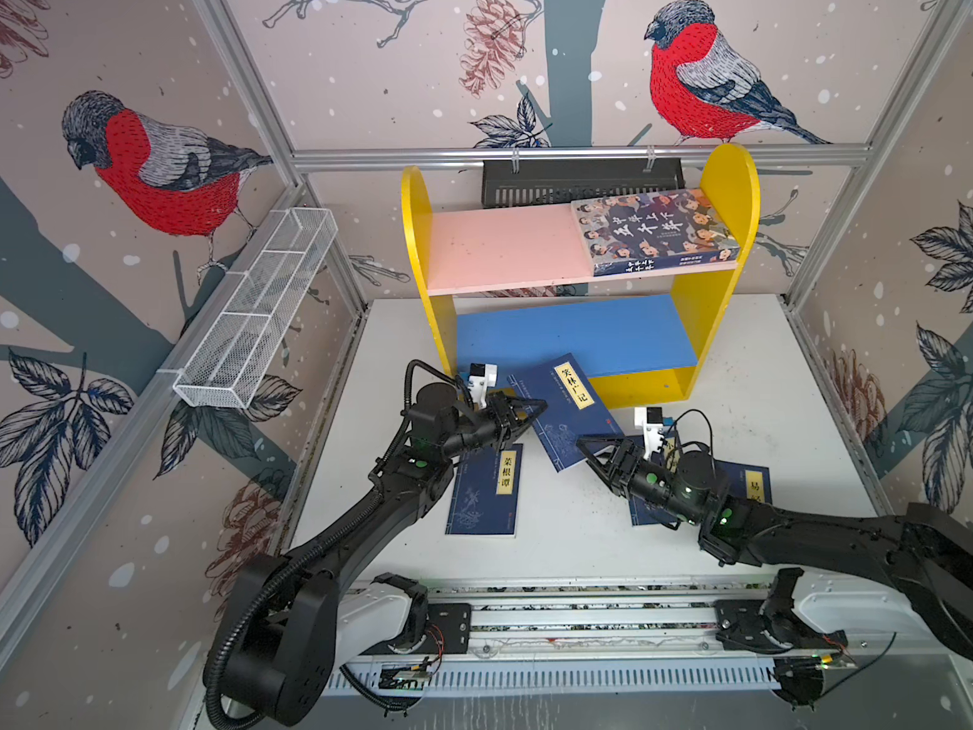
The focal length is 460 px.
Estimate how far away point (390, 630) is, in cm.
61.0
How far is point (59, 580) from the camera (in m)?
0.482
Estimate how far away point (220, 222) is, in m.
0.786
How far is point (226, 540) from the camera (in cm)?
77.8
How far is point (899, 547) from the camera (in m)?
0.459
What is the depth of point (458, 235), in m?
0.766
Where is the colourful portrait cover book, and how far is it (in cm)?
(663, 230), 73.4 cm
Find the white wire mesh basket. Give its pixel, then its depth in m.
(230, 362), 0.715 m
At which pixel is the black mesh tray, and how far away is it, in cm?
(535, 183), 96.2 cm
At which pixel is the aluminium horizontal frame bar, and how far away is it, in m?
(307, 158), 0.919 m
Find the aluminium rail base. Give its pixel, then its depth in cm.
(576, 635), 74.7 cm
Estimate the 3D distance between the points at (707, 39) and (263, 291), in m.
0.915
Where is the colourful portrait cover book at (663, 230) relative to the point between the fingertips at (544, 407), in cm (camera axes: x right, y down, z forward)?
19.3, -29.2, -4.0
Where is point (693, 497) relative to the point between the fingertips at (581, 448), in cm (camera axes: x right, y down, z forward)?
14.1, 3.2, -14.3
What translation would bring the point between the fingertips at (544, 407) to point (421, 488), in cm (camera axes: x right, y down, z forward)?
-15.7, 7.9, -17.9
